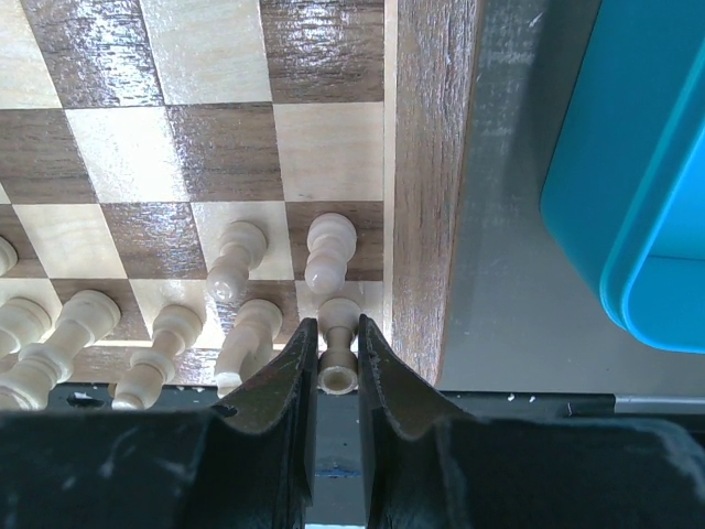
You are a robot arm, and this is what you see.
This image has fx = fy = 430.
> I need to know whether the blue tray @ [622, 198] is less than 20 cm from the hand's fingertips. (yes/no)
yes
